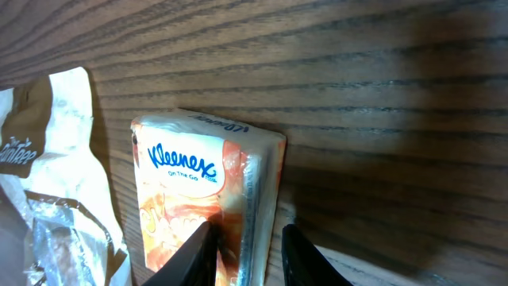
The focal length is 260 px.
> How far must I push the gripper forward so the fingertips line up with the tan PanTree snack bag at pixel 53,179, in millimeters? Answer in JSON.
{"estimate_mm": 54}
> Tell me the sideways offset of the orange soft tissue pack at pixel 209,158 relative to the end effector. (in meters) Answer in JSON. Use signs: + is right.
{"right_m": -0.014}
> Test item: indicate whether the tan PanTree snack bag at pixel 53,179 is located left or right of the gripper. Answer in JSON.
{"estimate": "left"}
